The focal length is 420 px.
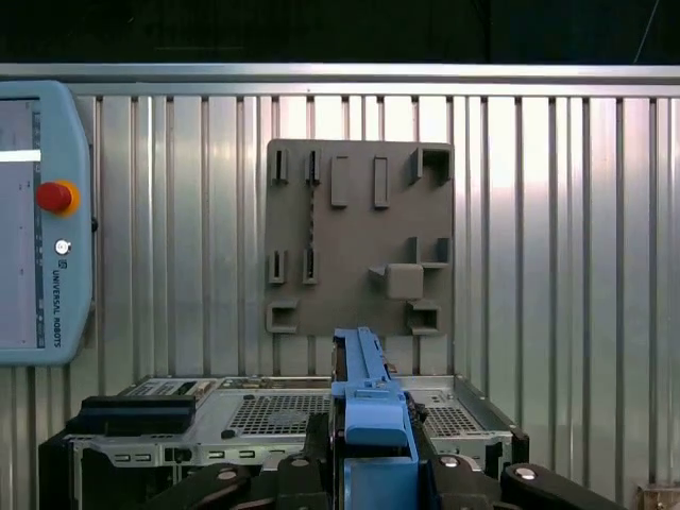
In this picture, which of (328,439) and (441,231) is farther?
(441,231)

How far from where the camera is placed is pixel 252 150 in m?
0.471

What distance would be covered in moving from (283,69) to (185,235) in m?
0.216

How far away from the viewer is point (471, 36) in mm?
1284

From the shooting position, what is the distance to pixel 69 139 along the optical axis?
1.392ft

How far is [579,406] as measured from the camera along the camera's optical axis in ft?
1.587

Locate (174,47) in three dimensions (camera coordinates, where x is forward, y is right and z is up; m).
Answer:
(1.264, -0.496, 0.647)

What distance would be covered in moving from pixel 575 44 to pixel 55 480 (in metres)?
1.622

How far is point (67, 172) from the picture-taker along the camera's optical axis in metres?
0.424

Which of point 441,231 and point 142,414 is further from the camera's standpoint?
point 441,231

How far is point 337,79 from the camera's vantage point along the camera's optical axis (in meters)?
0.474

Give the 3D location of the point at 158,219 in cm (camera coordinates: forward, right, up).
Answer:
(47.0, -20.1, 4.6)

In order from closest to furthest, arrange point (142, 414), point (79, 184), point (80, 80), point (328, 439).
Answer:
point (328, 439) < point (142, 414) < point (79, 184) < point (80, 80)

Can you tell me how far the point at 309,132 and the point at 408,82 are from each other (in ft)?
0.414

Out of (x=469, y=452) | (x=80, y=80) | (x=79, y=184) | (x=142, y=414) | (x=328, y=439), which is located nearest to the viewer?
(x=328, y=439)

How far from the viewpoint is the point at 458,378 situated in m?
0.460

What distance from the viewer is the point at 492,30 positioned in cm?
129.4

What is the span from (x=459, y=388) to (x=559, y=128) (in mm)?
317

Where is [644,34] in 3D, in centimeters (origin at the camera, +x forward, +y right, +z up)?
(132.6, 97.3, 72.0)

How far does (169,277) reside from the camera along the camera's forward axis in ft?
1.544

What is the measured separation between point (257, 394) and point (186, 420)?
0.091m

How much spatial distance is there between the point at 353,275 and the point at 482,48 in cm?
113.9
